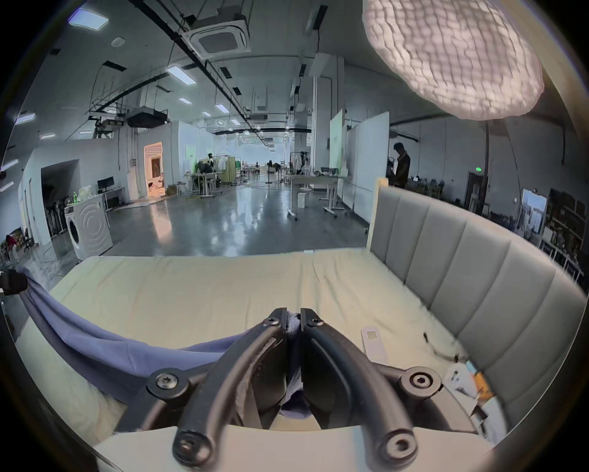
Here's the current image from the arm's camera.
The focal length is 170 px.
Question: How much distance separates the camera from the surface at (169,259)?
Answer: 30.4 in

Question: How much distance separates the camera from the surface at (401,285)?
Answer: 23.6 in

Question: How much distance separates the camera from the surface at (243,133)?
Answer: 224.7 in

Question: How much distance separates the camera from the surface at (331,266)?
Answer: 29.5 in

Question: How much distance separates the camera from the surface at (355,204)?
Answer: 126.6 in

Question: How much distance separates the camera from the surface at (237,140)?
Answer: 228.2 in

